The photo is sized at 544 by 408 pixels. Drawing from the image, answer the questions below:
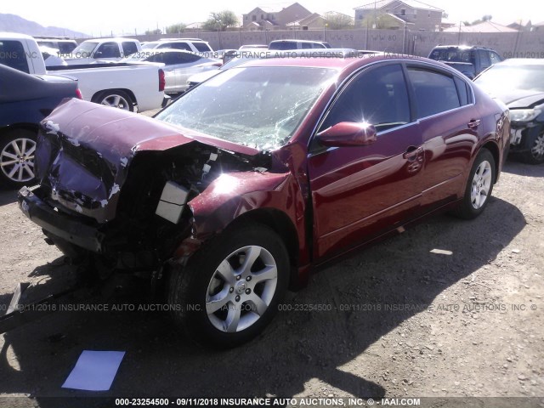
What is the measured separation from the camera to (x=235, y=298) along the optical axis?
2.80 m

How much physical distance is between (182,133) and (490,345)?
93.3 inches

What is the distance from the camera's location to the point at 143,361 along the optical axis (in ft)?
9.11

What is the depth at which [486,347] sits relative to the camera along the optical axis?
2.97 meters

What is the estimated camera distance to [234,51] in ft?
63.8

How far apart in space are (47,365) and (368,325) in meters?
2.04

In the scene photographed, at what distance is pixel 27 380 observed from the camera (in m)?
2.60

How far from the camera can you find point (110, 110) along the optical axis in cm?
321

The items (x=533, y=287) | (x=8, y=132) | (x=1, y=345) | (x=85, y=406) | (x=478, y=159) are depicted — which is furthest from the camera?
(x=8, y=132)

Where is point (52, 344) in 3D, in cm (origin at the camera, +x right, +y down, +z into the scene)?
(-138, 88, 291)

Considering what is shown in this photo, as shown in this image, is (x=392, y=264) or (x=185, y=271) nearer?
(x=185, y=271)

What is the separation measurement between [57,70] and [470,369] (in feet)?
27.7

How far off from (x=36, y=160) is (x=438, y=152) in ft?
10.6

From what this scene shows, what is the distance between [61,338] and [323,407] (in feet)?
5.59

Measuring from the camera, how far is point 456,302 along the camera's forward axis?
137 inches

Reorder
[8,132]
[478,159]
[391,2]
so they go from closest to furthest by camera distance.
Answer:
[478,159] → [8,132] → [391,2]

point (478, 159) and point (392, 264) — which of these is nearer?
point (392, 264)

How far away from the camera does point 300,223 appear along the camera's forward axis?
2.99 meters

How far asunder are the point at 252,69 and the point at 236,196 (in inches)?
69.1

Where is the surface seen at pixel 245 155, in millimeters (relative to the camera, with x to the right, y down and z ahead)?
(-165, -301, 2852)

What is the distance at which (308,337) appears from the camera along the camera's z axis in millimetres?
3037

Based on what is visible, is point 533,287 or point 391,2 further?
point 391,2

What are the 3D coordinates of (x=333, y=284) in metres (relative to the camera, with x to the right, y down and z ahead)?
(0.49, 0.64, 3.70)
